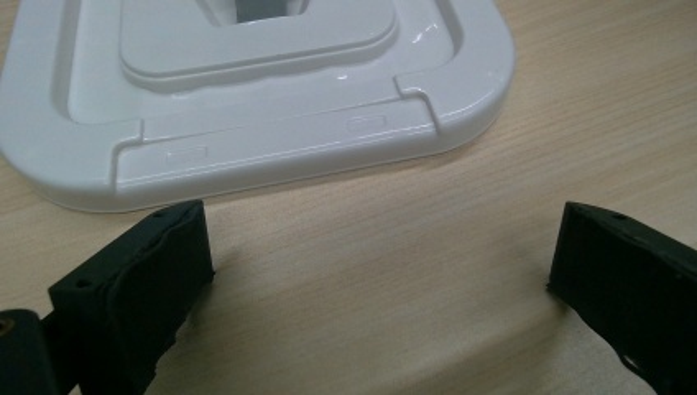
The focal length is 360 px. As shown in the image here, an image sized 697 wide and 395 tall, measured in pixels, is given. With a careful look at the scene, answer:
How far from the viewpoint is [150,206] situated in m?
0.105

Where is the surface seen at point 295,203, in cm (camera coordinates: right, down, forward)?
(-1.6, 0.2, 10.7)

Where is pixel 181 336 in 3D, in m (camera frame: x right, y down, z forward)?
(-0.043, 0.036, 0.091)

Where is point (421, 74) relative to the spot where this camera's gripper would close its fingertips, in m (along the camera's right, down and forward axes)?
(0.014, -0.047, 0.000)

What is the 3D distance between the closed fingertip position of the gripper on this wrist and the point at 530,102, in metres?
0.069

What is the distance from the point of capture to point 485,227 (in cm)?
10.4

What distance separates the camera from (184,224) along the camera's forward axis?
7.6 centimetres

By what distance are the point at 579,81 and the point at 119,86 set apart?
6.39 inches

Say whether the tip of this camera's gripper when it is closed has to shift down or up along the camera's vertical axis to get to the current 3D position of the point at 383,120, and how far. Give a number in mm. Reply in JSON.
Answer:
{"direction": "up", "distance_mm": 31}

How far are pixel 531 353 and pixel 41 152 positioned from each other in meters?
0.145

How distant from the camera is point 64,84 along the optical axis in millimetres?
119

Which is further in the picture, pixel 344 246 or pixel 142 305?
pixel 344 246

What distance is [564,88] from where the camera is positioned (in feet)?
0.418

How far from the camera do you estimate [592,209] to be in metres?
0.073

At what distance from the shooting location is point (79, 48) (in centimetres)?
12.8

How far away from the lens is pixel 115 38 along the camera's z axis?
131mm

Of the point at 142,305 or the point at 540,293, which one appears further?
the point at 540,293

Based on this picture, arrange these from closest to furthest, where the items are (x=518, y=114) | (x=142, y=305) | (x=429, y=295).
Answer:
1. (x=142, y=305)
2. (x=429, y=295)
3. (x=518, y=114)

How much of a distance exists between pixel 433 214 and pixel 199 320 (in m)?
0.071

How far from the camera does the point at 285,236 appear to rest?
10.3 centimetres

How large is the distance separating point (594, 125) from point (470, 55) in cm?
4.9

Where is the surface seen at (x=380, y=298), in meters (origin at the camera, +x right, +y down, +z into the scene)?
(0.008, 0.027, 0.095)

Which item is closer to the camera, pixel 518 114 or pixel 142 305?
pixel 142 305

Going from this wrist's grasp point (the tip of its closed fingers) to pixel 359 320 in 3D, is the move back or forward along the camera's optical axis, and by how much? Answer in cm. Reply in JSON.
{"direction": "back", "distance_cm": 2.1}

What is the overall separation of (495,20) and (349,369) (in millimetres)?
122

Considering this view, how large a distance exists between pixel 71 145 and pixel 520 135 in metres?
0.139

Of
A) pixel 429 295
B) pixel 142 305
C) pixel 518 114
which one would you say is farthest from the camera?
pixel 518 114
